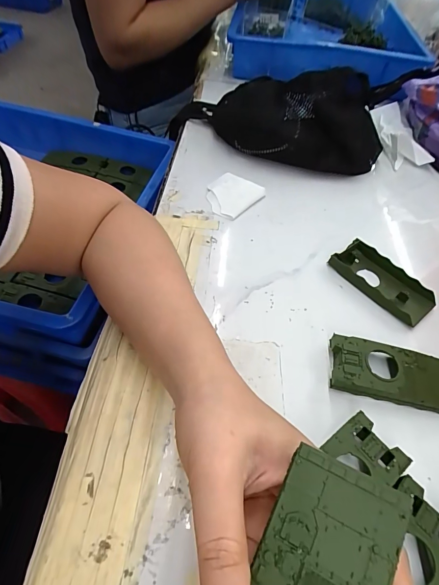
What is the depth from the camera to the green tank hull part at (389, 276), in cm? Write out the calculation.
Edge pixels: (333, 253), (423, 319)
Physical size across the view ≈ 11.5 cm
Size in pixels = √((423 − 333)² + (319 − 253)²) = 112 px
Focal length ≈ 340 px
Depth = focal length × physical size ÷ size in pixels = 340 × 11.5 ÷ 112 = 34.9 cm
